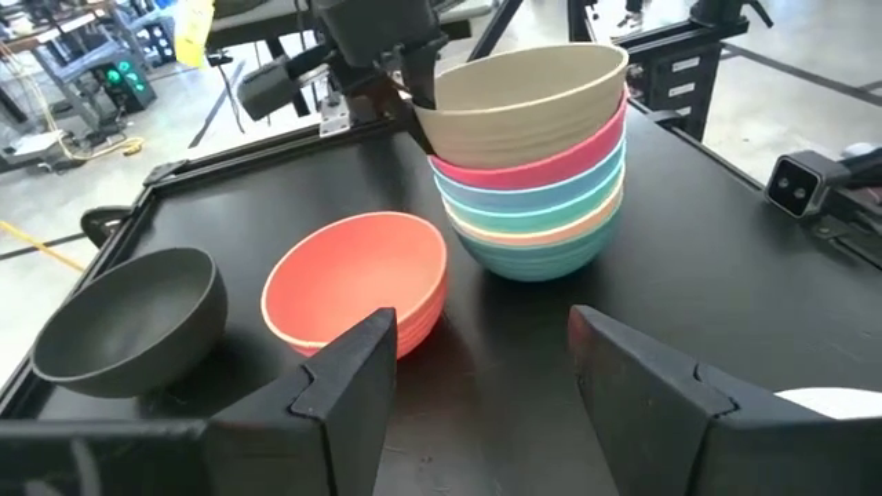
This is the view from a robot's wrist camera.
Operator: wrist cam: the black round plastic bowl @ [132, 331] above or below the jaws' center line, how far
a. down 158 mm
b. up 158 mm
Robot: a. down 158 mm
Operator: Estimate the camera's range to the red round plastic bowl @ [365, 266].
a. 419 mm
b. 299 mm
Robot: a. 419 mm
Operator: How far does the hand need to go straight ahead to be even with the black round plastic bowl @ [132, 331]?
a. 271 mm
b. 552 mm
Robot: a. 271 mm
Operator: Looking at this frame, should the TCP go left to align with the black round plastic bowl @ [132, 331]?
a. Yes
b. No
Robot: a. Yes
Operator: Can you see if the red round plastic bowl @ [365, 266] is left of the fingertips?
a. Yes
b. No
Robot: a. Yes
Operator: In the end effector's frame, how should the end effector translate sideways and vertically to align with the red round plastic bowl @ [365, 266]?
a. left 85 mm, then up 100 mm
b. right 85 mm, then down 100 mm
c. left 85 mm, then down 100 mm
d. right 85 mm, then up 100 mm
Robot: c. left 85 mm, then down 100 mm
